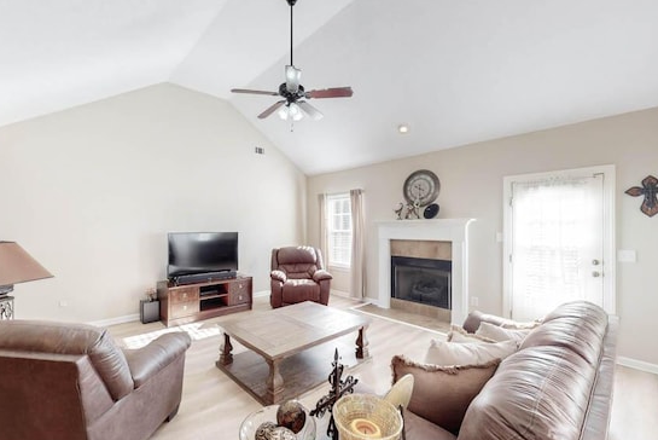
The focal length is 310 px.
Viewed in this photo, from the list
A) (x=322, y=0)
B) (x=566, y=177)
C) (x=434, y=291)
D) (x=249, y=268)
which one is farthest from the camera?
(x=249, y=268)

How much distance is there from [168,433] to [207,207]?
363 centimetres

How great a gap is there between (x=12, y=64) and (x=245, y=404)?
3.26 m

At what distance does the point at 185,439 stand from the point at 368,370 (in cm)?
167

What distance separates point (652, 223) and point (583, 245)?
56 cm

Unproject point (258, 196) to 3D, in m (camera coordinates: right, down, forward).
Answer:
(-1.36, -0.45, 5.78)

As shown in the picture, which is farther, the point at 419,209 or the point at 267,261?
the point at 267,261

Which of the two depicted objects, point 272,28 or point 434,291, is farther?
point 434,291

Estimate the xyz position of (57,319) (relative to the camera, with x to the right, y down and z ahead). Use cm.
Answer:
(-345, 126, 366)

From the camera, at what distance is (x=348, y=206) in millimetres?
6112

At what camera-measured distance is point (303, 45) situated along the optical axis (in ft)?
11.9

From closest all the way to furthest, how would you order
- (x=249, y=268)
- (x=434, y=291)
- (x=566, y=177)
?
(x=566, y=177)
(x=434, y=291)
(x=249, y=268)

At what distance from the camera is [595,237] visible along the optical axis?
133 inches

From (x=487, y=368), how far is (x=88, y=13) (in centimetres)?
321

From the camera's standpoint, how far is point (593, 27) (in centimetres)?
264

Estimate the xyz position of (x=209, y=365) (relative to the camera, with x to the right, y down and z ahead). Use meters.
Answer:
(-1.20, 1.45, 2.95)

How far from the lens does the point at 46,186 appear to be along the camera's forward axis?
368 centimetres

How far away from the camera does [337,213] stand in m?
6.29

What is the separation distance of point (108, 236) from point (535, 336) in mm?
4857

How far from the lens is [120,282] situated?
4.19 meters

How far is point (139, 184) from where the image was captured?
437cm

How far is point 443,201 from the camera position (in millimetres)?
4587

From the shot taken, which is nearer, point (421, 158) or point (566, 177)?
point (566, 177)
